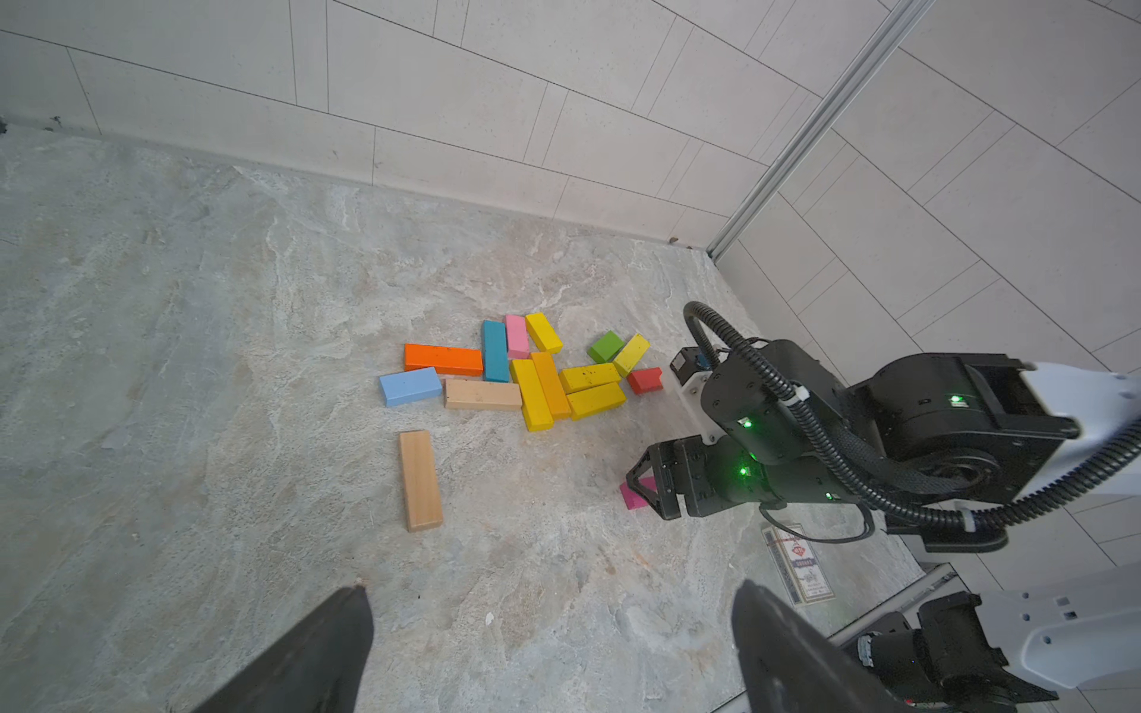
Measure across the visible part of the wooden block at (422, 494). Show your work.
Actual size ≈ 8.7 cm
Opposite edges: (417, 431), (425, 529)
Size in the image = sqrt((425 - 417)^2 + (529 - 431)^2) = 98 px
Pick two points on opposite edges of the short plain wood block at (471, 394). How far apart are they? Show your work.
Actual size ≈ 8.5 cm
Opposite edges: (445, 393), (520, 396)
Size in the image = sqrt((520 - 445)^2 + (396 - 393)^2) = 75 px
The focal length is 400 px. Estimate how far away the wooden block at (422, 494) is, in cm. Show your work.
Depth = focal length * actual size / size in the image = 400 * 8.7 / 98 = 35.5 cm
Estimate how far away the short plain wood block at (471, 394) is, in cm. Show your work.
Depth = focal length * actual size / size in the image = 400 * 8.5 / 75 = 45.3 cm
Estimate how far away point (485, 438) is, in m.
0.43
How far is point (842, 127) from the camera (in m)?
0.75
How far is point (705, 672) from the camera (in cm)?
38.5
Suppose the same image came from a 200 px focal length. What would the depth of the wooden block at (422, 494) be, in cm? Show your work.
Depth = focal length * actual size / size in the image = 200 * 8.7 / 98 = 17.8 cm
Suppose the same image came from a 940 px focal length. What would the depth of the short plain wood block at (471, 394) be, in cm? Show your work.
Depth = focal length * actual size / size in the image = 940 * 8.5 / 75 = 106.5 cm
